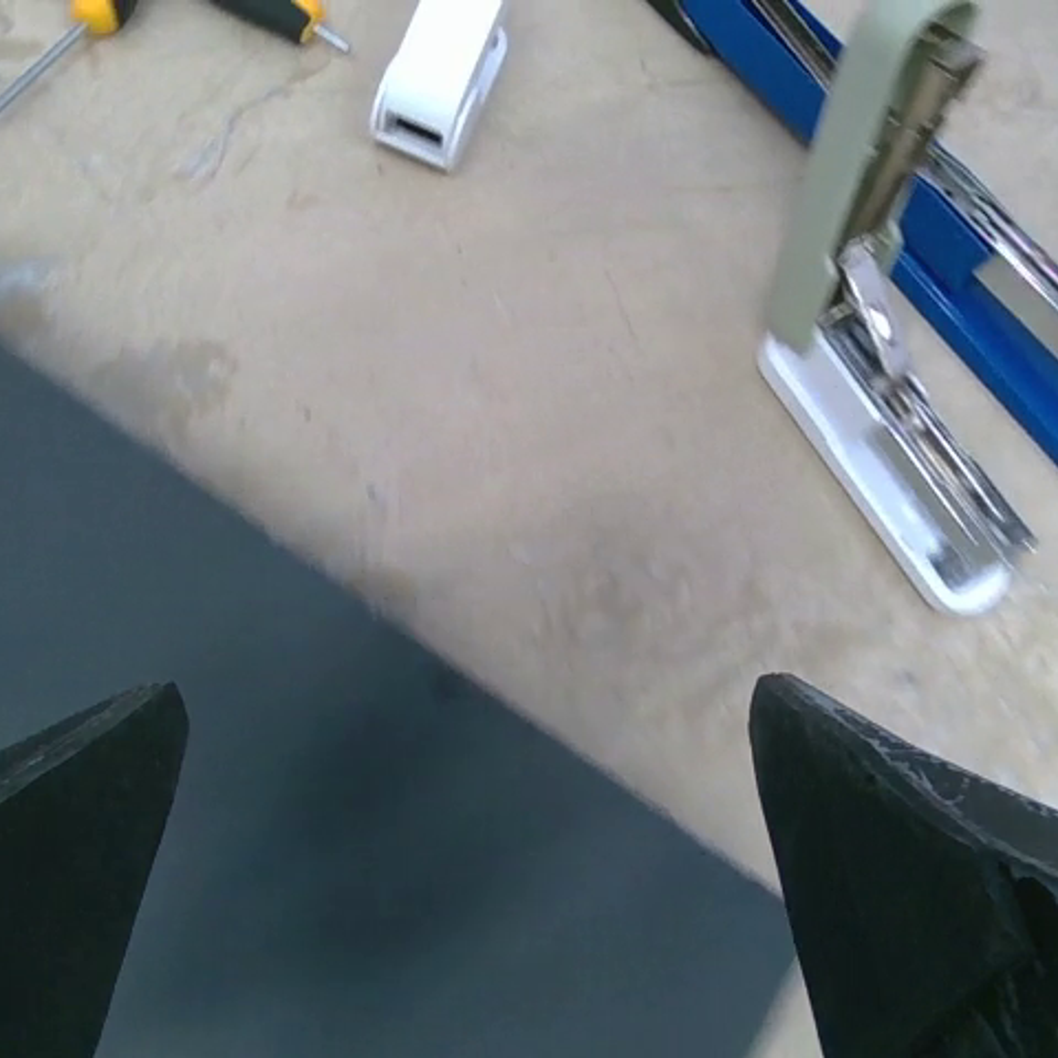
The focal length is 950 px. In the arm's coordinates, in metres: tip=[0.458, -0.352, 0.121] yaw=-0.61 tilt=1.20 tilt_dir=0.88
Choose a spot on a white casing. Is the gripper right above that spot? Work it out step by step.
White casing: at (810, 380)
Spot straight below the gripper: (422, 750)
Gap right in the picture ≈ 0.118 m
Gap up in the picture ≈ 0.118 m
Picture right, in the arm's axes = (cos(yaw), sin(yaw)) = (cos(-0.61), sin(-0.61)) = (0.820, -0.573)
Picture up, in the arm's axes = (-sin(yaw), cos(yaw)) = (0.573, 0.820)
Move = gap right × picture right + gap up × picture up = 0.118 × (0.820, -0.573) + 0.118 × (0.573, 0.820) = (0.164, 0.029) m
Target = tip + move = (0.458, -0.352) + (0.164, 0.029) = (0.622, -0.323) m
Length of the move = √(0.164² + 0.029²) = 0.167 m
Lined up (within 0.02 m)? 0.167 ≥ 0.02, so no
